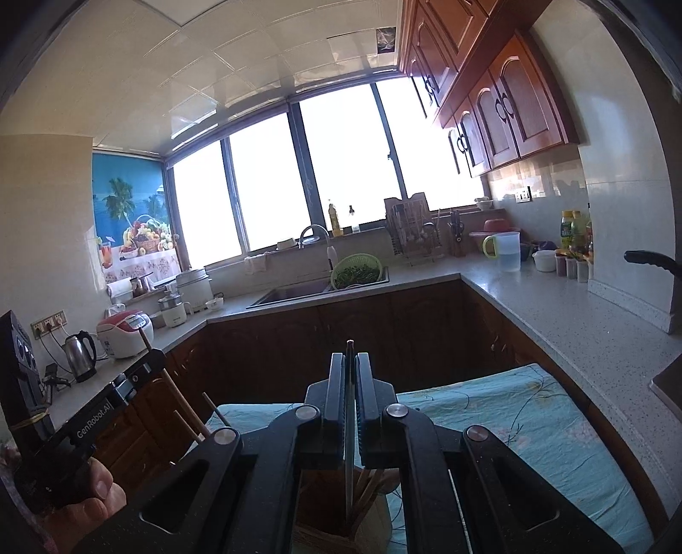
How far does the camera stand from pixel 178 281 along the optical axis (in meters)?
1.575

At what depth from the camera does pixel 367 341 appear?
1.282 metres

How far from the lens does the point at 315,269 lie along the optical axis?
175.9 centimetres

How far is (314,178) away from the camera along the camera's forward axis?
1781 mm

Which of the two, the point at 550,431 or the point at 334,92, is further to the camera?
the point at 334,92

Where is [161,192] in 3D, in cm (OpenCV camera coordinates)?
(-165.5, -89.3, 180.1)

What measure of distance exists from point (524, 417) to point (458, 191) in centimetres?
170.7

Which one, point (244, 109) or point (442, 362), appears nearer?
point (442, 362)

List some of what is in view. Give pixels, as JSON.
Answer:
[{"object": "wooden holder", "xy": [328, 529]}]

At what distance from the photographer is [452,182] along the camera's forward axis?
1.655 meters

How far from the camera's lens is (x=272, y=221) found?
6.301 ft

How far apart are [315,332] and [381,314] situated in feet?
1.113

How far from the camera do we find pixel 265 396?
1.460 m

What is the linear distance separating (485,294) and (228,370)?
1.432 meters

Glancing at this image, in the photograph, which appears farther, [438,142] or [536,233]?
[438,142]

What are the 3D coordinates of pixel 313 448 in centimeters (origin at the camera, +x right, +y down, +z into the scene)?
(-1.0, 4.6, 6.8)

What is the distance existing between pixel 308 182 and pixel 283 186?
0.208m

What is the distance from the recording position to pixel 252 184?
73.29 inches
